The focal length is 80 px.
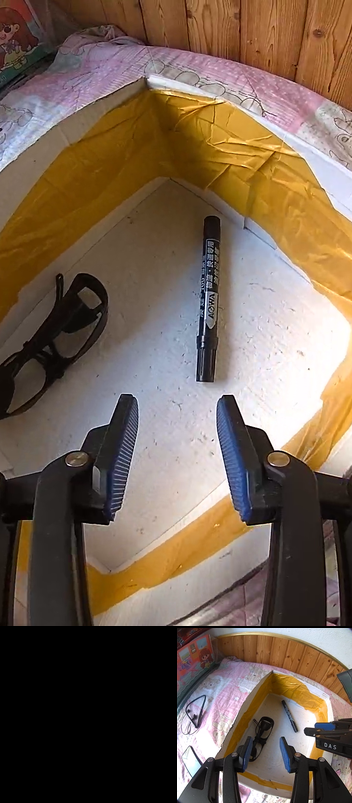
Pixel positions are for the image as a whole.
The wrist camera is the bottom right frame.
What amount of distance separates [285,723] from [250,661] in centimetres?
48.1

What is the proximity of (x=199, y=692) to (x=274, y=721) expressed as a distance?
0.409 meters

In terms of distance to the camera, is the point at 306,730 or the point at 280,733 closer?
the point at 306,730

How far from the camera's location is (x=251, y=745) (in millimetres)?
107

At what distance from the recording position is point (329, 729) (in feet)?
0.462

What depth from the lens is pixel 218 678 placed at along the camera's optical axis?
0.381 meters

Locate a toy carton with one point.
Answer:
(184, 669)

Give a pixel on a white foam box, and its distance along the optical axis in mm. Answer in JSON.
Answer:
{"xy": [245, 704], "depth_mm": 180}

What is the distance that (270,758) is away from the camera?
0.226 metres

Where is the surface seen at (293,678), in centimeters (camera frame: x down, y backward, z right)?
(-12.0, -23.9, 9.2)

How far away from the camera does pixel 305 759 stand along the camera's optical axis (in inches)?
2.56

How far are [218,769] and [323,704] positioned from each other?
33.6cm

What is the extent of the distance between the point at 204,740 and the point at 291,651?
0.587 meters

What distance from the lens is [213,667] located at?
18.25 inches

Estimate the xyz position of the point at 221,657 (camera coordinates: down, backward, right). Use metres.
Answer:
(-0.444, -0.452, -0.323)

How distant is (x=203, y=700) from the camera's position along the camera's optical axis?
1.008ft

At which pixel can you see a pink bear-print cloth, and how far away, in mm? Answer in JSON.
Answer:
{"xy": [218, 692], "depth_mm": 332}

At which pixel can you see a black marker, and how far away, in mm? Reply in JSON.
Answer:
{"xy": [289, 716], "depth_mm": 288}

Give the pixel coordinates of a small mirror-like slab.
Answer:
(191,761)

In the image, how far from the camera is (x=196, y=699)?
0.308m

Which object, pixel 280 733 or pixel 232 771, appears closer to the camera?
pixel 232 771

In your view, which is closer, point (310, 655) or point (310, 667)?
point (310, 655)
